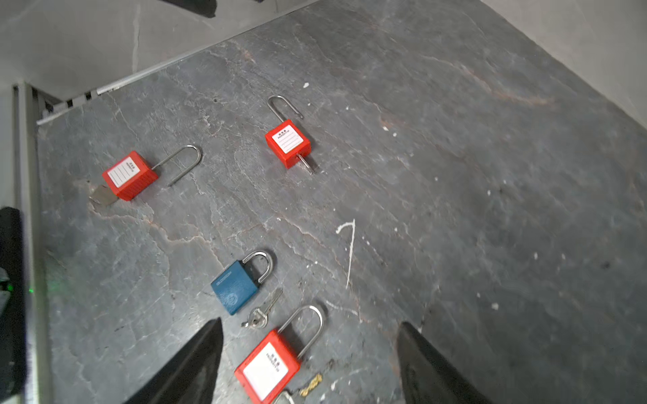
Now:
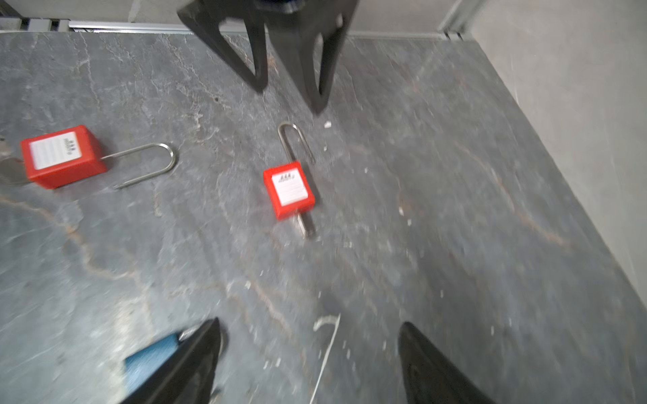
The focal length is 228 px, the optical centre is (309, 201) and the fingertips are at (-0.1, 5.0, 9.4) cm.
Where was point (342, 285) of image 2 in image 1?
[350, 197]
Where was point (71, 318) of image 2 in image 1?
[170, 273]
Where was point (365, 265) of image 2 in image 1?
[365, 178]
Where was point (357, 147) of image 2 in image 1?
[335, 93]
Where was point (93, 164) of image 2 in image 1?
[149, 173]
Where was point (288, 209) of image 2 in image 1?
[291, 155]
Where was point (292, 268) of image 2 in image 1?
[308, 198]
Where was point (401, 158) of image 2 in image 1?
[375, 87]
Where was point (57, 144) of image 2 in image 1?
[123, 168]
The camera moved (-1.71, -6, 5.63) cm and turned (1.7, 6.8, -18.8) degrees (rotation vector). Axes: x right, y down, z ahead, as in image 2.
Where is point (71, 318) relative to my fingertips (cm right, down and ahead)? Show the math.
Same point in image 1: (170, 273)
Lens distortion: small
Corrected for the turn = (170, 273) rotated by (-1.7, -6.8, 18.8) degrees = (110, 229)
Shift in y = 229 - 318 = -89 px
Pixels from centre = 229 - 201 = 28 px
Depth = (focal length * move down - pixels from centre * move ahead) / shift = (228 * (-6) - 28 * 5.63) / (-89) = (-1368 - 157.64) / (-89) = -1525.64 / (-89) = 17.1 cm
Right of the camera ≈ -17.9 cm
Down from the camera ≈ 8.3 cm
From the fingertips = (right, down, depth) - fingertips = (-17.9, 8.3, 17.1) - (-0.1, 5.0, 9.4) = (-17.8, 3.3, 7.7) cm
If I closed now, would that point be between the fingertips? no
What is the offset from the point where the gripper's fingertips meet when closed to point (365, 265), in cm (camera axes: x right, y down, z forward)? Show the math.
Same point in image 1: (365, 178)
Lens distortion: small, but non-square pixels can throw off triangulation
Depth ≈ 22.7 cm
Right of the camera ≈ 5.6 cm
Down from the camera ≈ 6.0 cm
From the fingertips = (right, down, depth) - fingertips = (5.6, 6.0, 22.7) - (-0.1, 5.0, 9.4) = (5.7, 1.0, 13.3) cm
If I closed now, would that point be between the fingertips? no
